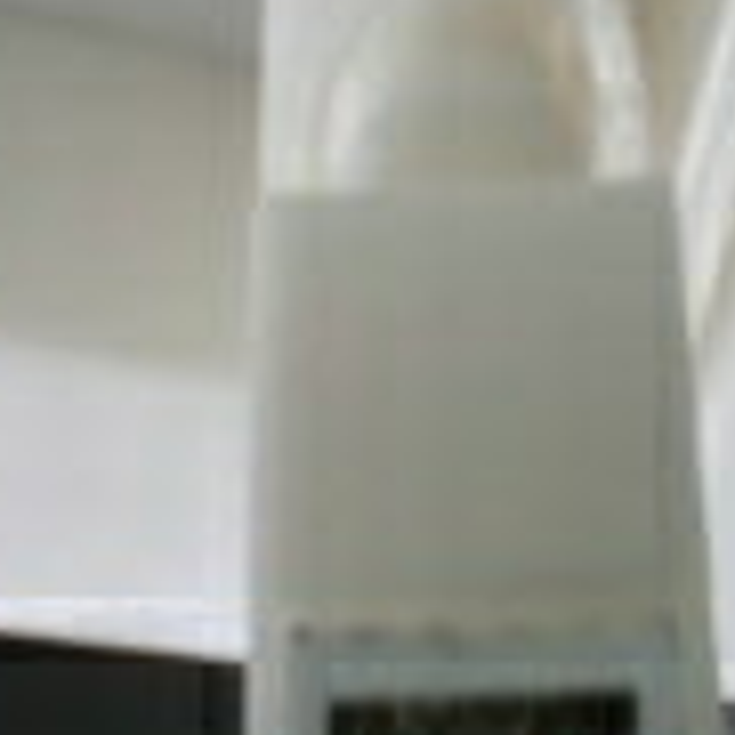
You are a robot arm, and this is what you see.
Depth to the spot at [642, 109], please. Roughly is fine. 10 cm
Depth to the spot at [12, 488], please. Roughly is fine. 12 cm
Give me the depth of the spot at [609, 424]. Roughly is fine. 8 cm
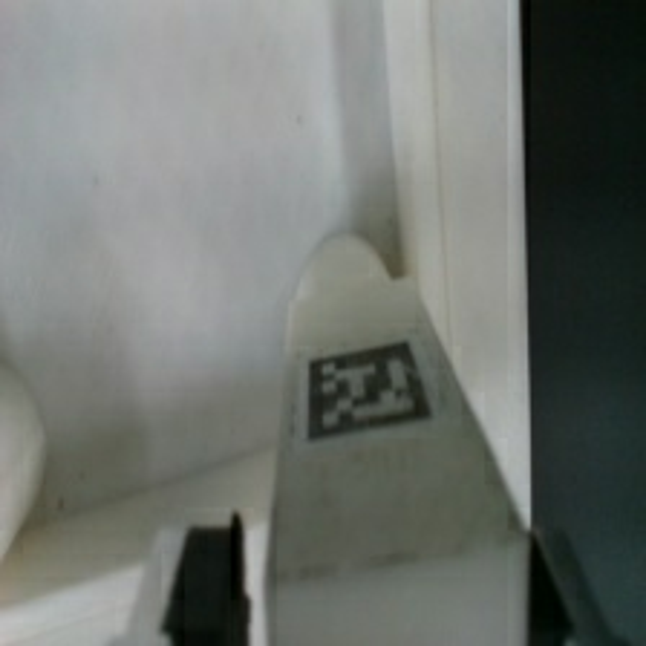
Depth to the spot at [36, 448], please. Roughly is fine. 14 cm
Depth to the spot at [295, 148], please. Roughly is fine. 14 cm
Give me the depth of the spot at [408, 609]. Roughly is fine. 6 cm
